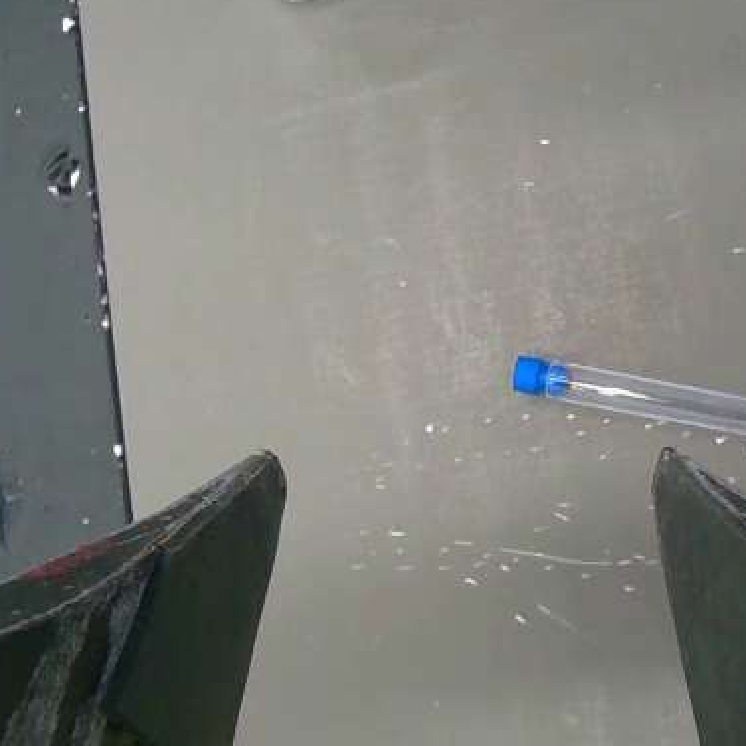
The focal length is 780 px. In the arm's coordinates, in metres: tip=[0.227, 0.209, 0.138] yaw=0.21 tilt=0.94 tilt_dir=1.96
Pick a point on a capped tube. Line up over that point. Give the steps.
Capped tube: at (646, 398)
Spot straight below the gripper: (555, 448)
Error right in the picture ≈ 0.031 m
Error up in the picture ≈ 0.017 m
Picture right, in the arm's axes = (cos(yaw), sin(yaw)) = (cos(0.21), sin(0.21)) = (0.978, 0.208)
Picture up, in the arm's axes = (-sin(yaw), cos(yaw)) = (-0.208, 0.978)
Move = error right * picture right + error up * picture up = 0.031 * (0.978, 0.208) + 0.017 * (-0.208, 0.978) = (0.027, 0.023) m
New position = tip + move = (0.227, 0.209) + (0.027, 0.023) = (0.254, 0.232) m
Distance to move = sqrt(0.027^2 + 0.023^2) = 0.035 m
Lined up already (within 0.02 m)? 0.035 >= 0.02, so no
